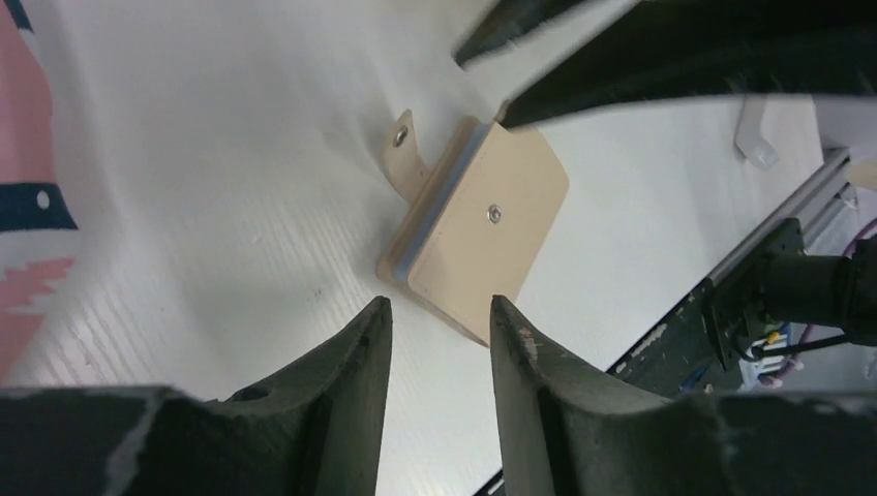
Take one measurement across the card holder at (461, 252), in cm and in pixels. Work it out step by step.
Physical span ≈ 8.8 cm
Edge pixels: (387, 177), (537, 250)
Apparent span = sqrt((537 - 387)^2 + (250 - 177)^2) = 167 px
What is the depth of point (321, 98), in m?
0.200
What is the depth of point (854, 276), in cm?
35.1
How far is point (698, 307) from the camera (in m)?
0.374
